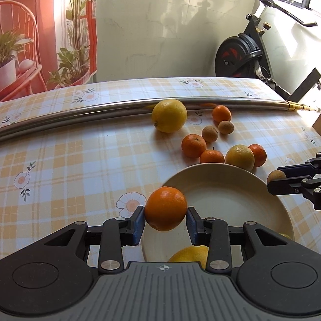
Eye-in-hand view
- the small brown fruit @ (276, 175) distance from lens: 18.8 cm.
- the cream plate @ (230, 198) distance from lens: 24.1 cm.
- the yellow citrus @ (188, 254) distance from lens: 14.5 cm.
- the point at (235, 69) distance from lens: 111.3 cm.
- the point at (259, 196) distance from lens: 23.5 cm.
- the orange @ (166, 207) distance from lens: 13.5 cm.
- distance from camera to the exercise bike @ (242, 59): 102.3 cm.
